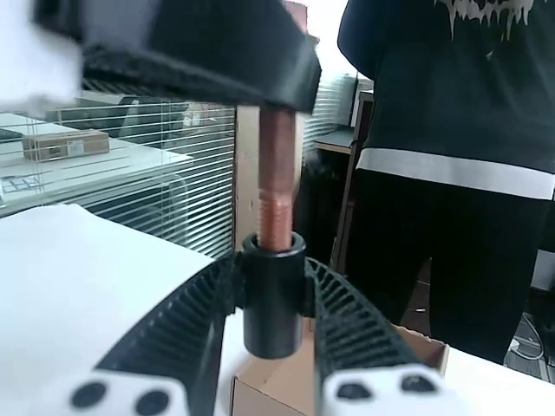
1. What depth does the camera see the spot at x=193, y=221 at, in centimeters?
121.4 cm
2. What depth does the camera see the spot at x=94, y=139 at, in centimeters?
96.5 cm
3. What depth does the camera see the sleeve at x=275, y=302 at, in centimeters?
13.3 cm
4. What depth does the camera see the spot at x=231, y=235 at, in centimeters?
133.4 cm
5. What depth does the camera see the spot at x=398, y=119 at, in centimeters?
74.0 cm
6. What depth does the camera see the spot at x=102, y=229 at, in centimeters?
67.0 cm
